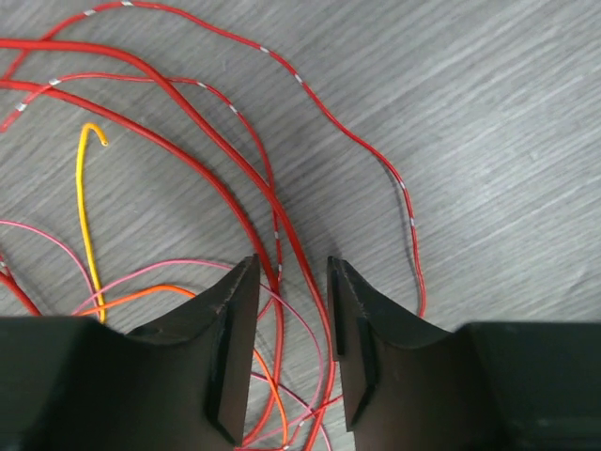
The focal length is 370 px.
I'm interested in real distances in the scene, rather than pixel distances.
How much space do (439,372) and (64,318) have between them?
0.138 ft

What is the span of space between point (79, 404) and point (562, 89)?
0.510 feet

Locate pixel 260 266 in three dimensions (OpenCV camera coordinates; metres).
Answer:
(-0.017, 0.017, 0.154)

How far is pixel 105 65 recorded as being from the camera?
0.14m

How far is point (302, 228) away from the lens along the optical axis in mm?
148

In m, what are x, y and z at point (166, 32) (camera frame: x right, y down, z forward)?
(-0.048, -0.069, 0.130)

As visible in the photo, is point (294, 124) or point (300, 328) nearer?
point (294, 124)

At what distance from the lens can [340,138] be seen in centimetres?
13.6

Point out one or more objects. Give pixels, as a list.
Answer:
- red cables [230,155]

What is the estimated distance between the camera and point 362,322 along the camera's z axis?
84 millimetres

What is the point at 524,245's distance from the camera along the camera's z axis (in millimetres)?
142

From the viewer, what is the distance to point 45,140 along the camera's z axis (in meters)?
0.15

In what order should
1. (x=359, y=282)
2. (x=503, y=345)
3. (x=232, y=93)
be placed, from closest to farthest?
(x=503, y=345) < (x=359, y=282) < (x=232, y=93)

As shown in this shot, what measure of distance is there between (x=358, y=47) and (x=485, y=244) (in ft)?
0.29

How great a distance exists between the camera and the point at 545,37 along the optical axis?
0.393 feet

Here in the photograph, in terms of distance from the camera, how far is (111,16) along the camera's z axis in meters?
0.13

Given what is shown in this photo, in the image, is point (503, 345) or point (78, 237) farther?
point (78, 237)

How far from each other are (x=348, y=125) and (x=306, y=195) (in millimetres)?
31
